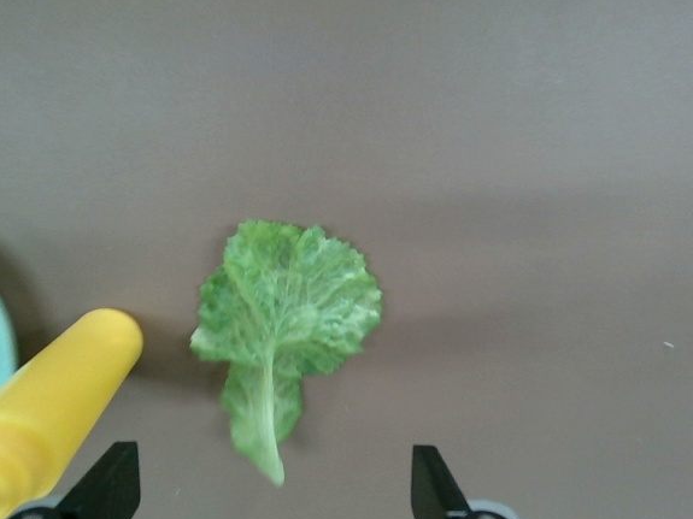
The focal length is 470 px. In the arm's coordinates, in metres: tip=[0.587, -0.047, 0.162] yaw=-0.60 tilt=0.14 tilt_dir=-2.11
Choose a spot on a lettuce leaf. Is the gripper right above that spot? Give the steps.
Lettuce leaf: pixel (292, 299)
Spot straight below the gripper: (289, 323)
Gap right in the picture ≈ 0.002 m
Gap up in the picture ≈ 0.015 m
Picture right, in the arm's axes = (cos(yaw), sin(yaw)) = (cos(-0.60), sin(-0.60)) = (0.825, -0.565)
Picture up, in the arm's axes = (-sin(yaw), cos(yaw)) = (0.565, 0.825)
Move = gap right × picture right + gap up × picture up = 0.002 × (0.825, -0.565) + 0.015 × (0.565, 0.825) = (0.010, 0.011) m
Target = tip + move = (0.587, -0.047) + (0.010, 0.011) = (0.597, -0.036) m
Length of the move = √(0.010² + 0.011²) = 0.015 m
Lined up (within 0.02 m)? 0.015 < 0.02, so yes
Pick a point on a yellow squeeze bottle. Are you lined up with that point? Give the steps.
Yellow squeeze bottle: pixel (6, 455)
Spot straight below the gripper: (289, 323)
Gap right in the picture ≈ -0.108 m
Gap up in the picture ≈ -0.009 m
Picture right, in the arm's axes = (cos(yaw), sin(yaw)) = (cos(-0.60), sin(-0.60)) = (0.825, -0.565)
Picture up, in the arm's axes = (-sin(yaw), cos(yaw)) = (0.565, 0.825)
Move = gap right × picture right + gap up × picture up = -0.108 × (0.825, -0.565) + (-0.009) × (0.565, 0.825) = (-0.094, 0.054) m
Target = tip + move = (0.587, -0.047) + (-0.094, 0.054) = (0.493, 0.007) m
Length of the move = √((-0.094)² + 0.054²) = 0.108 m
Lined up (within 0.02 m)? 0.108 ≥ 0.02, so no
